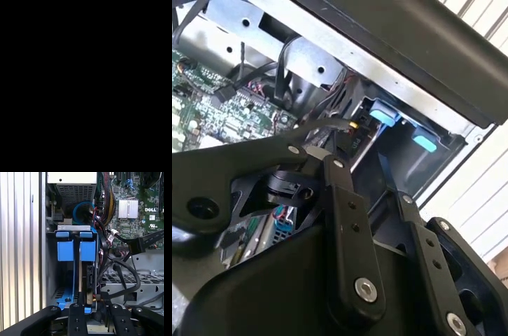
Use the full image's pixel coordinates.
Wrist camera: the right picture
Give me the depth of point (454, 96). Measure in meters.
0.150 meters.
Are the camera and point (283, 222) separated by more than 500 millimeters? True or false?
False.
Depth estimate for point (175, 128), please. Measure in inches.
12.6 inches.
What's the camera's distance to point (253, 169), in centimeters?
9.3 centimeters.
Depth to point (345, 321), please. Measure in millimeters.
59 millimeters.
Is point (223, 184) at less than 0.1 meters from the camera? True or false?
True.
